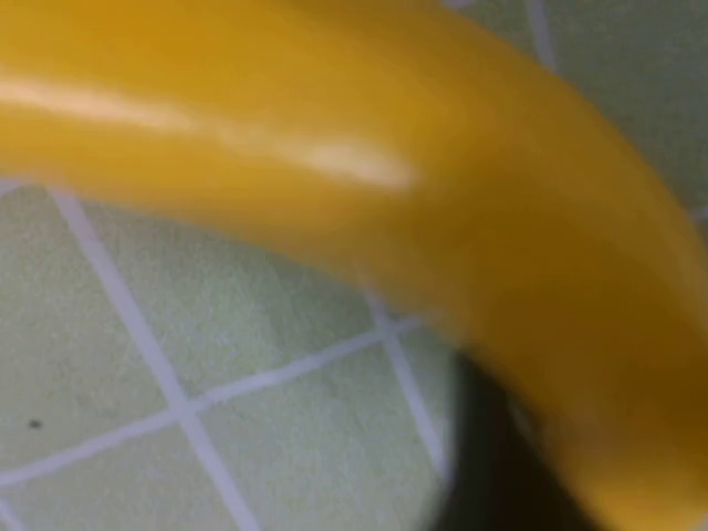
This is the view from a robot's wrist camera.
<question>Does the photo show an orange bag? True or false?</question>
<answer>false</answer>
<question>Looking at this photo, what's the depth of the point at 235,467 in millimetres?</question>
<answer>That's 127 mm.</answer>
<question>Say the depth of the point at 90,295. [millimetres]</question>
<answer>113 mm, roughly.</answer>
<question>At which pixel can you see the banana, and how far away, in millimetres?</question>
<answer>365,178, 79 mm</answer>
